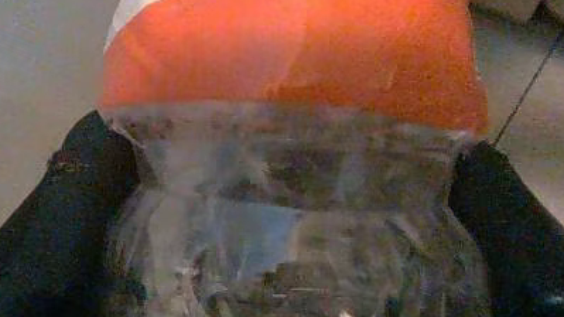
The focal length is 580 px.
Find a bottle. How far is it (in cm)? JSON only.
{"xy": [293, 89], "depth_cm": 6.2}
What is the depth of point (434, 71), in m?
0.063
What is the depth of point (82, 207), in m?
0.069
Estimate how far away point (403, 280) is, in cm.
6.6
